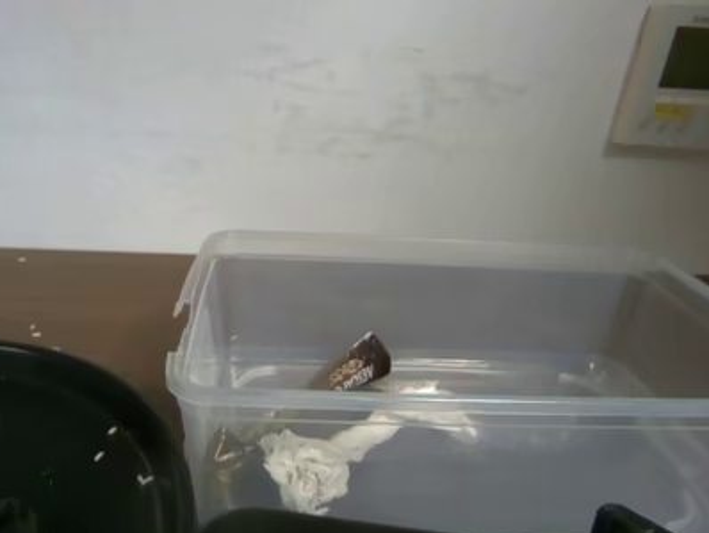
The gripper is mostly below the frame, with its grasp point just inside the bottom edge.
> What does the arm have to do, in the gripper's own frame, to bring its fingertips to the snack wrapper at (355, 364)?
Right: 0.030 m; down: 0.119 m; forward: 0.271 m
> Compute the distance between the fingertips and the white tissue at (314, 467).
0.178 m
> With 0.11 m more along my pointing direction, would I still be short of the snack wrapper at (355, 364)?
Yes
